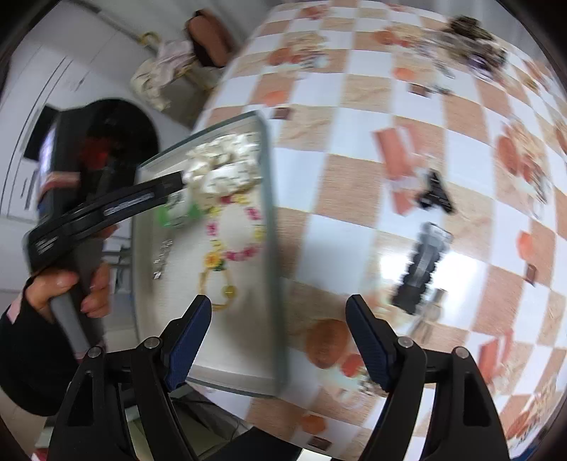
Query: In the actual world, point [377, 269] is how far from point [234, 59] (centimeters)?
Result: Roughly 41.1 cm in a straight line.
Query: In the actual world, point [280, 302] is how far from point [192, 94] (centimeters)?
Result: Roughly 138.8 cm in a straight line.
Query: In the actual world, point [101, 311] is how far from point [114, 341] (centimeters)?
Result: Roughly 60.9 cm in a straight line.
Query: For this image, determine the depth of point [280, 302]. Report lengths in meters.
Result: Looks like 0.207 m.
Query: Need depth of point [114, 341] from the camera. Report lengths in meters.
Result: 0.518 m, roughly.
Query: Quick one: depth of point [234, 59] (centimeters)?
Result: 29.0 cm, roughly.
